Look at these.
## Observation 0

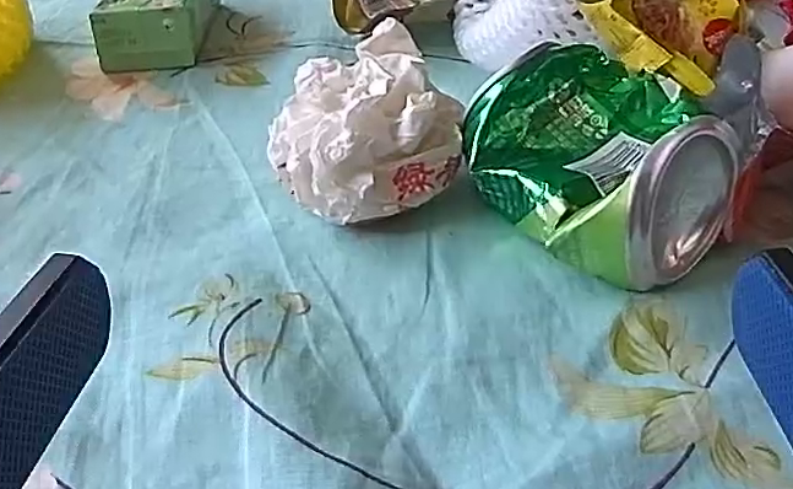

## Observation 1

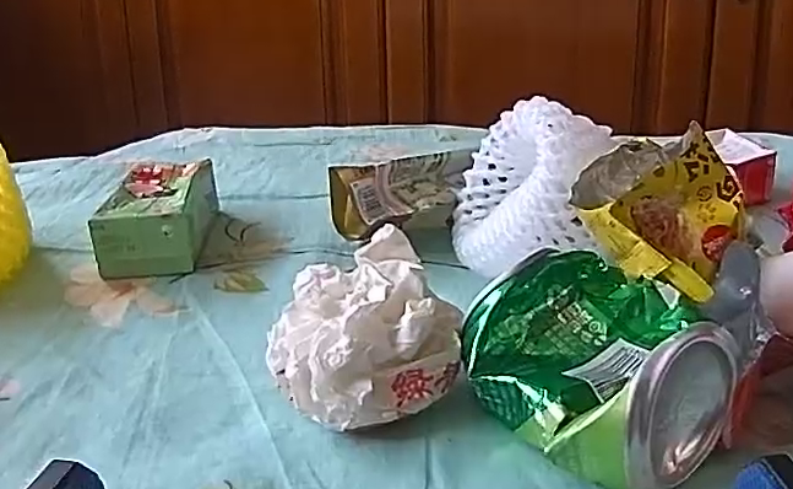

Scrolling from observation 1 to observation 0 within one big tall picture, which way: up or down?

down

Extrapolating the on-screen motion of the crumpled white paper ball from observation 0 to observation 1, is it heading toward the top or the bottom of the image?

the bottom

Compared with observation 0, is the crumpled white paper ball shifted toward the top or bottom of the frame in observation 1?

bottom

